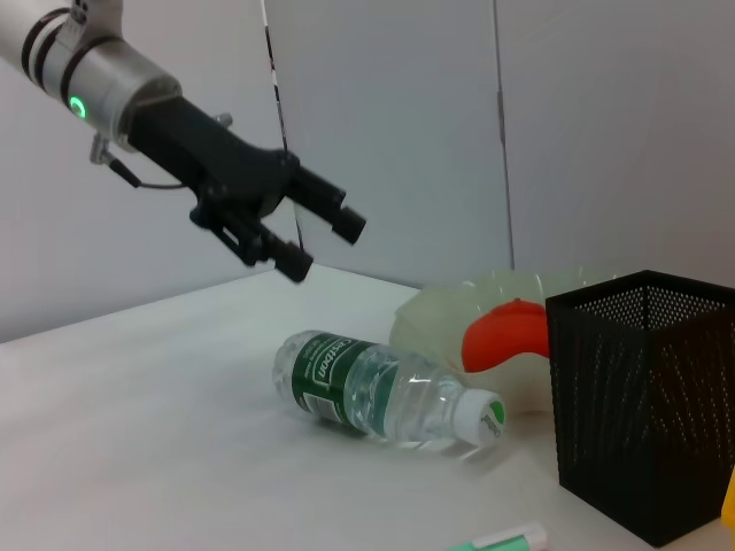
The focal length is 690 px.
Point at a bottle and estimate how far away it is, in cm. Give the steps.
Pixel: (384, 390)
Edges: (378, 436), (401, 351)
Span in the image = sqrt((401 - 378)^2 + (436 - 351)^2) = 88 px
Actual span: about 5.6 cm
Distance = focal length * actual span / span in the image = 690 * 5.6 / 88 = 43.9 cm
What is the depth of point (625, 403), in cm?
32.7
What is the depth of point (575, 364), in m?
0.351
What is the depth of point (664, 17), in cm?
49.1
